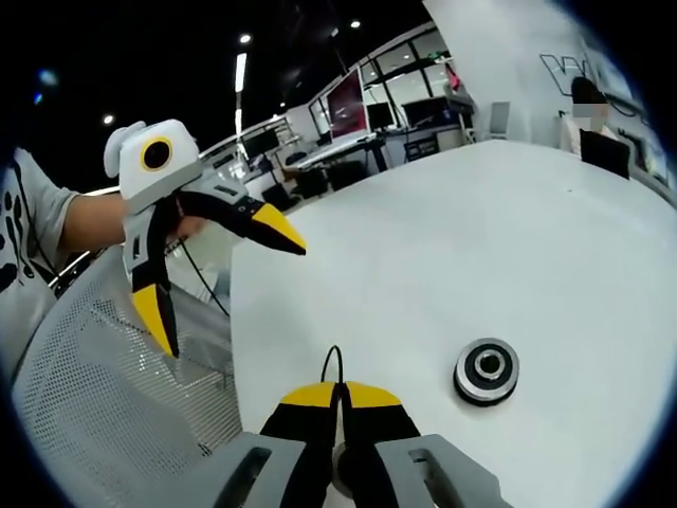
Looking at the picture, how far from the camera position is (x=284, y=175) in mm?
3564

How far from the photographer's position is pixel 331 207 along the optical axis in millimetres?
473

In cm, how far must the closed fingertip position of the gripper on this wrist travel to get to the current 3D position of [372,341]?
4.8

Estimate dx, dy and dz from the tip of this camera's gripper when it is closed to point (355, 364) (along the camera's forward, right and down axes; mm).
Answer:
(30, 7, 8)

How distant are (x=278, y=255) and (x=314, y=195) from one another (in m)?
3.176

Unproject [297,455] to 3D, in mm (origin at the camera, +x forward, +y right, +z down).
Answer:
(44, -11, 49)

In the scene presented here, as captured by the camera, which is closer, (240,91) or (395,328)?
(395,328)

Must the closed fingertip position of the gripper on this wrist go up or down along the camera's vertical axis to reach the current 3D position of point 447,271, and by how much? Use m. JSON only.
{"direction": "up", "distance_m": 0.061}

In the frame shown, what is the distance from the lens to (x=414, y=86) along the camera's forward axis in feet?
8.229

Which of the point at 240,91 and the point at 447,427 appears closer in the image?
the point at 447,427

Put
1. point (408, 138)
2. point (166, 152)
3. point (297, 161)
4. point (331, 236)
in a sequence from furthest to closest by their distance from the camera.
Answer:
point (408, 138) > point (297, 161) > point (331, 236) > point (166, 152)

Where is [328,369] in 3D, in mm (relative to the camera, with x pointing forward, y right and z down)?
(160, -9, 76)

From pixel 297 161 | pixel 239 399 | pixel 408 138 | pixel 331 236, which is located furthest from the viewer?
pixel 408 138

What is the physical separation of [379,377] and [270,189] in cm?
369.9

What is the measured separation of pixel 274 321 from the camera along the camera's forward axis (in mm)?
228

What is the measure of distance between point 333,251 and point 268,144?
3320 mm

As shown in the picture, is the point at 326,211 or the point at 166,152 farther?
the point at 326,211

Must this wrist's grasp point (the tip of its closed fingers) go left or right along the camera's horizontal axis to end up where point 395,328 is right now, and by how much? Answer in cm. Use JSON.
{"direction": "right", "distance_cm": 4.0}

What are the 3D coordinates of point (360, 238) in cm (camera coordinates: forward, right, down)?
(31.2, 2.8, -4.5)

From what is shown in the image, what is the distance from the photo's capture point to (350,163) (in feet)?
7.101

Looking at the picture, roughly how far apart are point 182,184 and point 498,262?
0.307m

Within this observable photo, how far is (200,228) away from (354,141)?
20.07 inches

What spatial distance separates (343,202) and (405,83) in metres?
3.740

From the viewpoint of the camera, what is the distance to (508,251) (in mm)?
189

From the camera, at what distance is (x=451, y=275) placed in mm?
196

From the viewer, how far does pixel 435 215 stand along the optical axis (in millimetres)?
300

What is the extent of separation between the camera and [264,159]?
10.350ft
